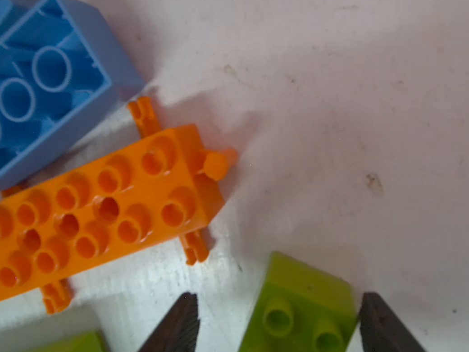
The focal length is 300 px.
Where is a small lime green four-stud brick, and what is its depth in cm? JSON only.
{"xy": [297, 335], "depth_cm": 9.1}
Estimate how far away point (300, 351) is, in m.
0.091
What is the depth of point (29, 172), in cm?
11.4
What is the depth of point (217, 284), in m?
0.120
